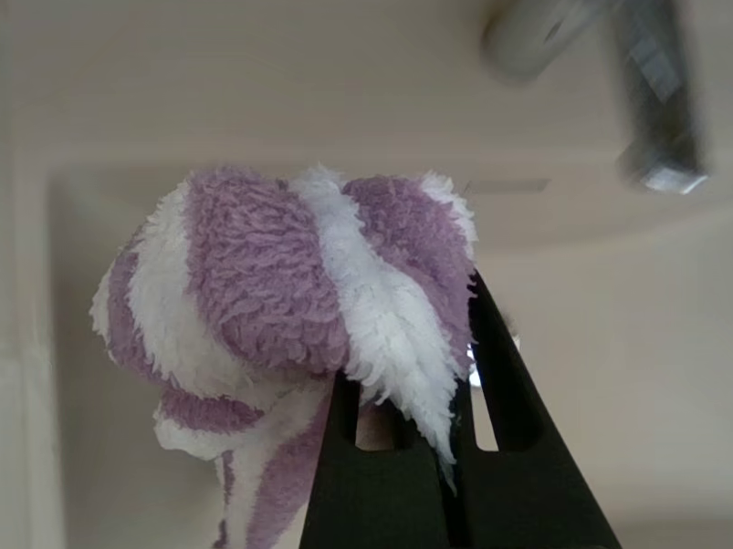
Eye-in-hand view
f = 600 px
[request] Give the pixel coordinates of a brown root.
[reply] No brown root visible
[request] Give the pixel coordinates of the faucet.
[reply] <655, 99>
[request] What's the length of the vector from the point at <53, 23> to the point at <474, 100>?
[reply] 25.9 centimetres
